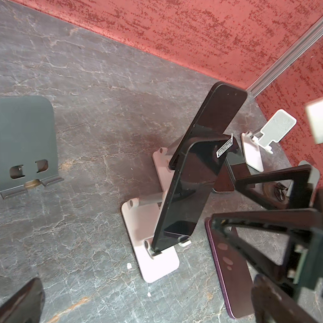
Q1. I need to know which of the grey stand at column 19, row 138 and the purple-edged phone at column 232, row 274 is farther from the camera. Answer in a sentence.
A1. I think the purple-edged phone.

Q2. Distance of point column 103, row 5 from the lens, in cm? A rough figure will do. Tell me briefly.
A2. About 49cm from the camera.

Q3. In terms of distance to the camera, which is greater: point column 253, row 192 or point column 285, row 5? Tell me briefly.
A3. Probably point column 285, row 5.

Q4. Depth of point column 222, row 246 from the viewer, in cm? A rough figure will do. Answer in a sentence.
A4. I'd estimate 37cm.

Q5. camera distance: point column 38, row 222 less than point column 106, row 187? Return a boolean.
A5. true

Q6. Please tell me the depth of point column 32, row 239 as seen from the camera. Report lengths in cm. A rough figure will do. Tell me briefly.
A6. Roughly 23cm.

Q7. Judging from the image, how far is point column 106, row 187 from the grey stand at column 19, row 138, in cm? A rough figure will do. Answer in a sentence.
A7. The distance is about 13cm.

